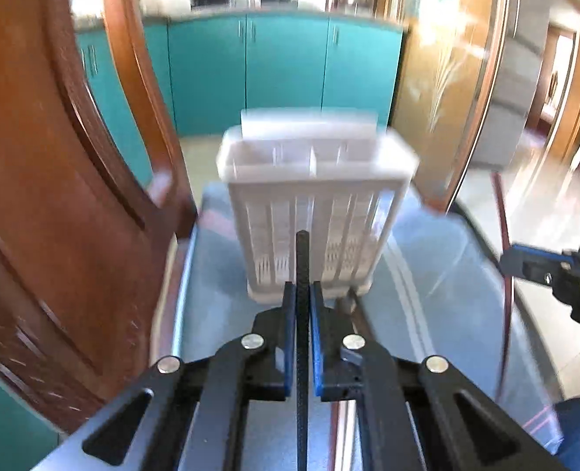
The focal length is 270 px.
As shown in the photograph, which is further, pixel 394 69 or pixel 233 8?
pixel 394 69

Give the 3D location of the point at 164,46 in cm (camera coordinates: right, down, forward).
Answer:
(-64.7, -93.8, 99.6)

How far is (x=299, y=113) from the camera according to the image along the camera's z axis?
1398mm

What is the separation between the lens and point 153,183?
0.904ft

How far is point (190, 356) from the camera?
0.212m

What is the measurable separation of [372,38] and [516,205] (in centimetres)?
132.0

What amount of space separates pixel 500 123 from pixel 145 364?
2.006m

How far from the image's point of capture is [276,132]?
0.724 feet

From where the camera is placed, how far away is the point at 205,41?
1060mm

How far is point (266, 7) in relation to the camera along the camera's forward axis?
38.01 inches

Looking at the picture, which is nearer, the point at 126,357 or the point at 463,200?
the point at 126,357

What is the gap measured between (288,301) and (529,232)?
5.442 ft

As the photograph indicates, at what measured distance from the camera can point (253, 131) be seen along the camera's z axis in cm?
21.7

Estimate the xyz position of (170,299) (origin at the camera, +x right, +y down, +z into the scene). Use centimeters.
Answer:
(-13.5, 7.3, 27.6)

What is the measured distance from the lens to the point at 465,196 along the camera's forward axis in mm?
1235

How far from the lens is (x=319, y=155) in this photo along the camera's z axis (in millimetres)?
230

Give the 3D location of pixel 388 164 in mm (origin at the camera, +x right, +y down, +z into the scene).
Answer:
(82, -59, 208)

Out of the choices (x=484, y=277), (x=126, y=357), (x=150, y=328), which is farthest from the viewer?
(x=484, y=277)

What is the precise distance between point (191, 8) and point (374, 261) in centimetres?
169.9

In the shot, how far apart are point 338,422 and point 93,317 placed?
19.9 cm

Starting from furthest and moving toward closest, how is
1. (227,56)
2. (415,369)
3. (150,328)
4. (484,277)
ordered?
1. (227,56)
2. (484,277)
3. (150,328)
4. (415,369)

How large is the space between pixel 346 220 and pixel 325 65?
1.345 metres

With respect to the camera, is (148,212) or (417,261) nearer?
(148,212)
